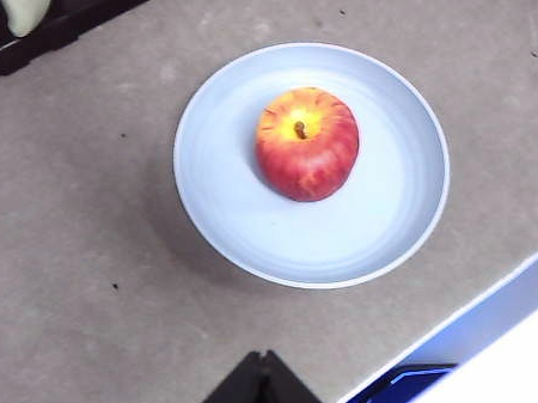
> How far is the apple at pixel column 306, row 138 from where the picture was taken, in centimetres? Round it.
38
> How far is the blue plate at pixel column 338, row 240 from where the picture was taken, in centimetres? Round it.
40
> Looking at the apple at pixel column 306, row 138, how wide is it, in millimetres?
72
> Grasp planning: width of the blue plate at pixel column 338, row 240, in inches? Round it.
8
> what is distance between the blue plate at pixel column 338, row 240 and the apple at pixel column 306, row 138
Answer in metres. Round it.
0.08
